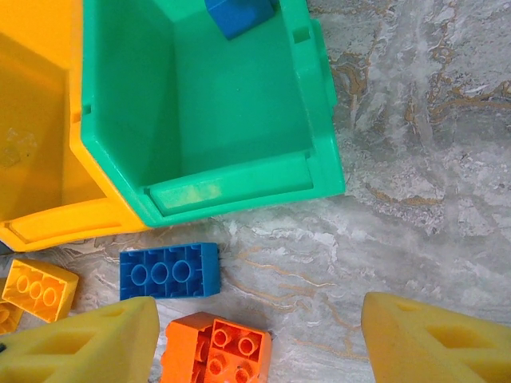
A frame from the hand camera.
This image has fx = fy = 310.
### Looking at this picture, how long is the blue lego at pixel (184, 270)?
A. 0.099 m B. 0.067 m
B

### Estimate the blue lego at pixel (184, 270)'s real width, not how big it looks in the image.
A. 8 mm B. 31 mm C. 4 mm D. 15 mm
B

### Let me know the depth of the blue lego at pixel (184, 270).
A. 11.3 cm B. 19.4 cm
B

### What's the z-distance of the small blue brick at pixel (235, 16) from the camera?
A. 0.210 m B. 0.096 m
A

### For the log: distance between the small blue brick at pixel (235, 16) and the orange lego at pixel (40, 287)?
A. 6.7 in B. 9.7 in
B

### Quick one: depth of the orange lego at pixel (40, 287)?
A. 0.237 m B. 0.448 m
A

